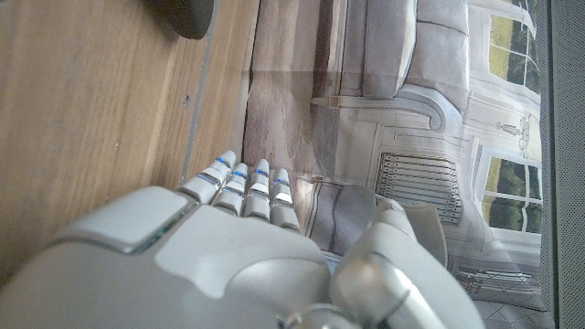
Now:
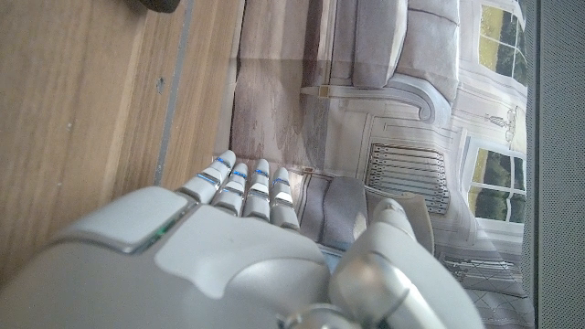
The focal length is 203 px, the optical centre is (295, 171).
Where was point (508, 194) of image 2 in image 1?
[524, 203]
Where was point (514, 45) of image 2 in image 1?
[525, 53]
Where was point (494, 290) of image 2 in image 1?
[511, 302]
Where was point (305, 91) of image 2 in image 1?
[316, 102]
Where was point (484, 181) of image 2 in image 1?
[498, 190]
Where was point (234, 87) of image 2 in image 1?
[246, 98]
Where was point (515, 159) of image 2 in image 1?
[530, 167]
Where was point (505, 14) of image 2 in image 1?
[514, 23]
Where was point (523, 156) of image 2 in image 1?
[538, 164]
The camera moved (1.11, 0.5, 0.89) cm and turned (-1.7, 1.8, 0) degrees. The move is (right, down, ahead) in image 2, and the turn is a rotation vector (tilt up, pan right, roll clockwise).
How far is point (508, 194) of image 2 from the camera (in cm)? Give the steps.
In image 1: (524, 203)
Lens distortion: small
Without the rotation = (524, 203) rotated by (1.7, -1.8, 0) degrees = (509, 196)
Parallax in y = 196 - 194 = 2 px, too small to triangulate
Estimated depth: about 54.6 cm
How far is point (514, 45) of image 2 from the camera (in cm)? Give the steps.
In image 1: (525, 53)
Lens distortion: small, but non-square pixels can throw off triangulation
Estimated depth: about 54.5 cm
